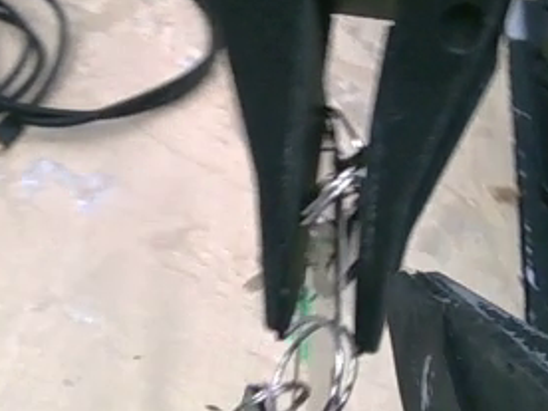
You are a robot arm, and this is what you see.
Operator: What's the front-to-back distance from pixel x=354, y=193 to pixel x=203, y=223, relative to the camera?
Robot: 321 millimeters
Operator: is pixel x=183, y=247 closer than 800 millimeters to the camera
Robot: yes
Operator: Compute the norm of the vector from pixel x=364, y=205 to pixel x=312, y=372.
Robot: 39 millimeters
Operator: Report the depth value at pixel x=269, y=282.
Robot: 181 millimeters
